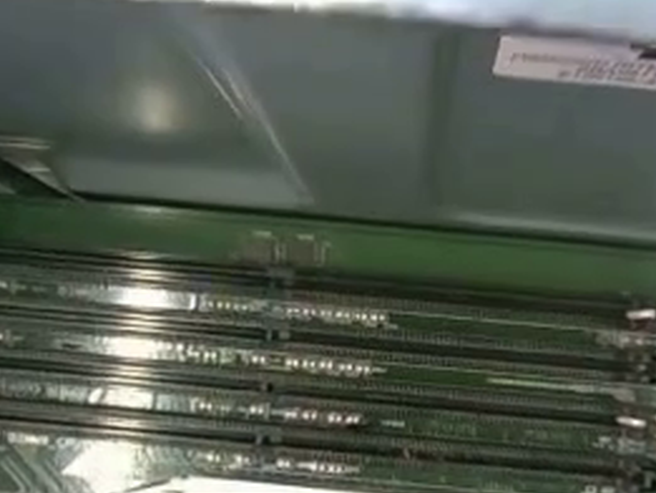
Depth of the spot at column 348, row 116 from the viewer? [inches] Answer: Approximately 4.8 inches.
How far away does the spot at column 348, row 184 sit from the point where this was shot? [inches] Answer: 6.6 inches or so.
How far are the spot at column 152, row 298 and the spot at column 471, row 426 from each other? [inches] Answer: Straight line: 2.7 inches.
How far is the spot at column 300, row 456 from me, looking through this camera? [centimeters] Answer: Somewhere near 19.6 centimeters.
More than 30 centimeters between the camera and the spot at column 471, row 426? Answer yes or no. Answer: no
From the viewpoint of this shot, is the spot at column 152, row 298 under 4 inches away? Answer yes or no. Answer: no
